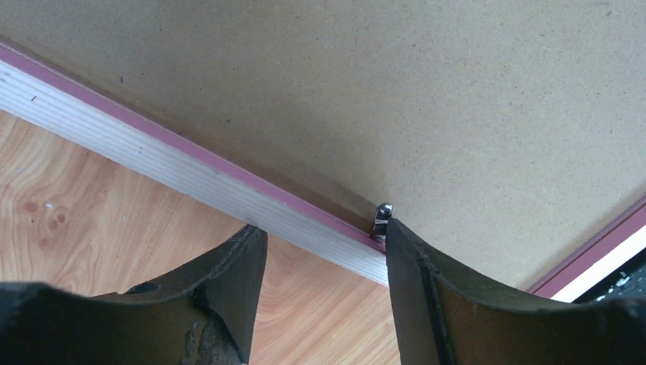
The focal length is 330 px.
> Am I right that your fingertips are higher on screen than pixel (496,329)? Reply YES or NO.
YES.
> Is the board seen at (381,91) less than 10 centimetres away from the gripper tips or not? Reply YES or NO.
YES.
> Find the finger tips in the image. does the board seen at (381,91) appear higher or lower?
Higher.
